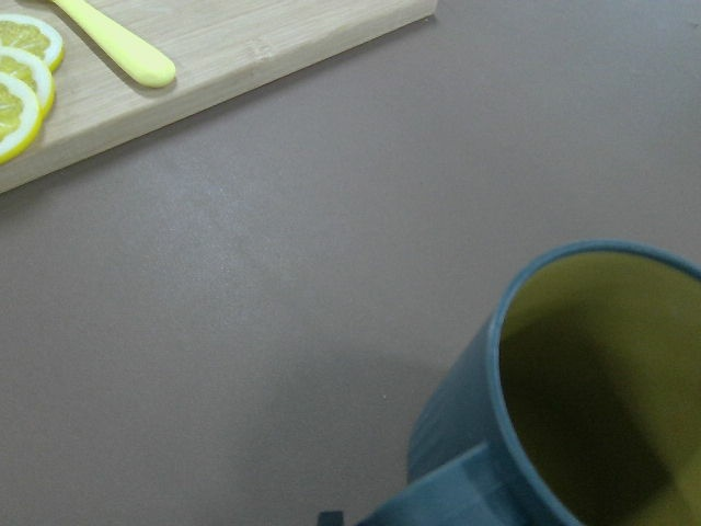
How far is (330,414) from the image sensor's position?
198 millimetres

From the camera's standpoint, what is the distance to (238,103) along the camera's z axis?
0.284m

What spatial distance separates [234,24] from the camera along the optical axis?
29.6cm

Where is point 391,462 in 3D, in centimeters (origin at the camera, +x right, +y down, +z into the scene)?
(1.5, 7.4, 19.2)

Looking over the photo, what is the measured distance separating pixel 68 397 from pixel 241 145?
145 millimetres

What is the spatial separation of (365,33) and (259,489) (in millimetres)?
271

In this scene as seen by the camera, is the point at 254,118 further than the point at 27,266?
Yes

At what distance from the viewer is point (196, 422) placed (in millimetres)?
190

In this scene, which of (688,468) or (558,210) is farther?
(558,210)

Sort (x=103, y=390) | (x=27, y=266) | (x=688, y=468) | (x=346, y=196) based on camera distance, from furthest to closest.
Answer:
(x=346, y=196) > (x=27, y=266) > (x=103, y=390) > (x=688, y=468)

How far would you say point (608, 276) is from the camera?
15.0 cm

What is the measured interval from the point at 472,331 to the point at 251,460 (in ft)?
0.353

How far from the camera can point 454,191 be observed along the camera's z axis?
27.0cm

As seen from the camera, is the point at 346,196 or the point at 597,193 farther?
the point at 597,193

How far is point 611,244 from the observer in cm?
13.9

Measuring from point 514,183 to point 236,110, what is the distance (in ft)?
0.519

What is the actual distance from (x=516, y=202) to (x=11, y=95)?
0.819 feet

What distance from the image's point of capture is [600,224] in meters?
0.271

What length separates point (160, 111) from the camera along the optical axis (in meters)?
0.258

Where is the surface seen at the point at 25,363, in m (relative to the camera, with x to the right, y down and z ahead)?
(-0.124, 0.037, 0.193)

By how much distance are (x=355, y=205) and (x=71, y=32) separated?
0.591ft

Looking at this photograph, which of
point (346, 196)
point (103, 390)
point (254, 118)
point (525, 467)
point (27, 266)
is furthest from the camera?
point (254, 118)

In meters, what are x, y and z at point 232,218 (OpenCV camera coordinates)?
(-0.056, -0.023, 0.242)
